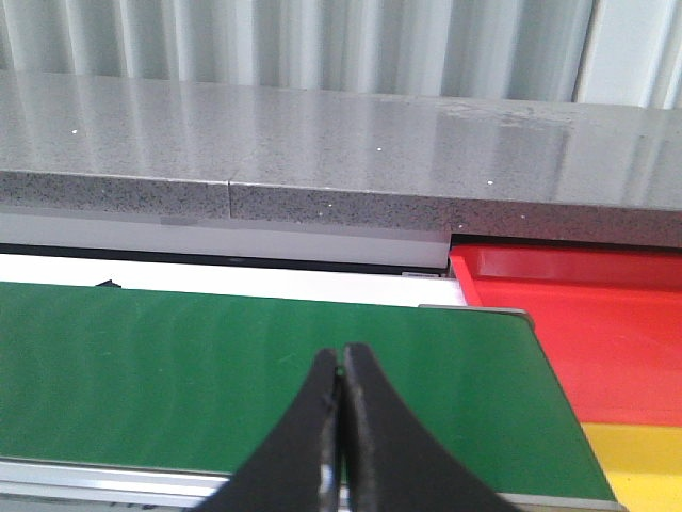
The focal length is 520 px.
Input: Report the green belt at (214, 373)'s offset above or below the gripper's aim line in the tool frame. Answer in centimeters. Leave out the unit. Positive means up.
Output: -10.0
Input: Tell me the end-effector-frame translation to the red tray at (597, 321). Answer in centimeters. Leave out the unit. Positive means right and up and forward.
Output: +23.4, -16.8, +33.6
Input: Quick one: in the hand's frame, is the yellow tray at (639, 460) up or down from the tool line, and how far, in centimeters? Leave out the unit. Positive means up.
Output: -16.9
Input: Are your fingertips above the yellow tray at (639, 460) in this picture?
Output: Yes.
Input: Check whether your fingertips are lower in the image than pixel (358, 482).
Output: No.
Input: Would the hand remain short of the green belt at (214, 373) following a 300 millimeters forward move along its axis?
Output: No.
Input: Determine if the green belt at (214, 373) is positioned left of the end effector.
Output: Yes.
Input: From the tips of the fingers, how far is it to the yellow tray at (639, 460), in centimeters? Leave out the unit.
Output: 29.7
